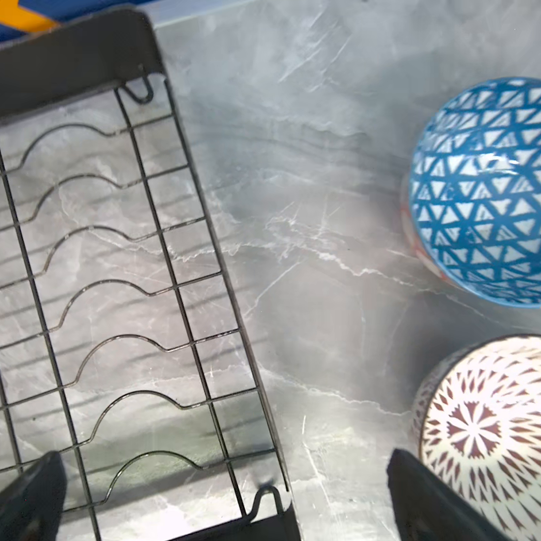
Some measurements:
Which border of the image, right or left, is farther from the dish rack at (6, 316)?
right
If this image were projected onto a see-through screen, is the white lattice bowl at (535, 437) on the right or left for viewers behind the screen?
left
